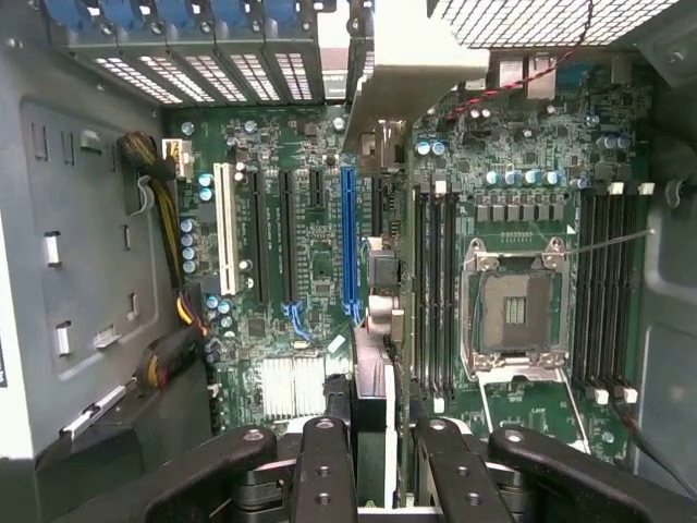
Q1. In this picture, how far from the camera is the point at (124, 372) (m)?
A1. ~0.23 m

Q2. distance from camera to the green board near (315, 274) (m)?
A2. ~0.30 m

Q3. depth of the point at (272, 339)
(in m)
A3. ~0.30 m

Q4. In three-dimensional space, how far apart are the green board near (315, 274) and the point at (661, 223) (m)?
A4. ~0.24 m

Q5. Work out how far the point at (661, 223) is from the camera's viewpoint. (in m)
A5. ~0.29 m

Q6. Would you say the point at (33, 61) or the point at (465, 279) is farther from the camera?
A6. The point at (465, 279)

